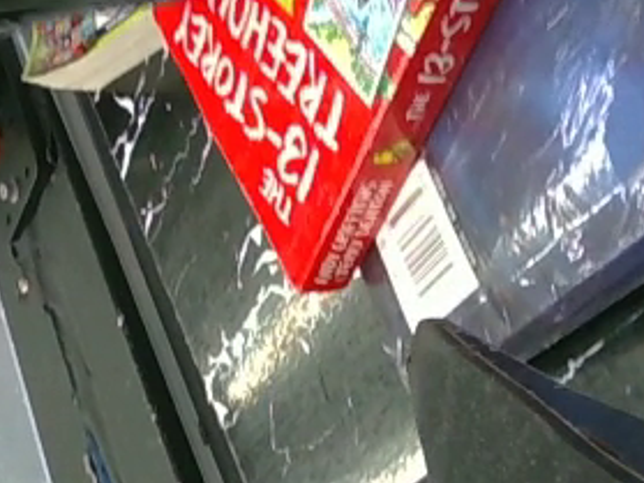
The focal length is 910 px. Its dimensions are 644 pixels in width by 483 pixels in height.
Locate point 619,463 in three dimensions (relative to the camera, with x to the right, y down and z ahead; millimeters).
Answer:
(27, 21, 91)

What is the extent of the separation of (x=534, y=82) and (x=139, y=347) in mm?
262

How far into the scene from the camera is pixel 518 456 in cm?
10.7

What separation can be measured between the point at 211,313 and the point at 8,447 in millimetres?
248

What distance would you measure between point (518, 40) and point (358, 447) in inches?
5.78

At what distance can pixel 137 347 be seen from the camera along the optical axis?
15.90 inches

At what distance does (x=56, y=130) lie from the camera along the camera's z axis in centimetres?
46.1

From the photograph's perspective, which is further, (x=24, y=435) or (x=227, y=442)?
(x=24, y=435)

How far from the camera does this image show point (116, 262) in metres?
0.425

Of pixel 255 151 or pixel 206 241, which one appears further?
pixel 206 241

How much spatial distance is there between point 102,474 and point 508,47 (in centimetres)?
31.0

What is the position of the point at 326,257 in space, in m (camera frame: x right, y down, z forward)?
(0.001, 0.004, 0.245)

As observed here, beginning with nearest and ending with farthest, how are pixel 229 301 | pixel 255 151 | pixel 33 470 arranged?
pixel 255 151 → pixel 229 301 → pixel 33 470

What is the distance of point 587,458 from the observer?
92 millimetres

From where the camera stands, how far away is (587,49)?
0.175 metres

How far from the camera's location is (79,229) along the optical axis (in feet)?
1.442

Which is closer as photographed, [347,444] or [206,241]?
[347,444]

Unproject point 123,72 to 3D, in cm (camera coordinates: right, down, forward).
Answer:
(-9.1, -7.7, 40.5)

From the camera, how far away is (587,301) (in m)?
0.189

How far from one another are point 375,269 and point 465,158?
0.057 metres

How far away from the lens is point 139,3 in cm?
23.8

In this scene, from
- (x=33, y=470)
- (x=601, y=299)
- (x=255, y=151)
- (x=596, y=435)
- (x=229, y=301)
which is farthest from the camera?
(x=33, y=470)

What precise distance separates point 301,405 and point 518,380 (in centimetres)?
20.2
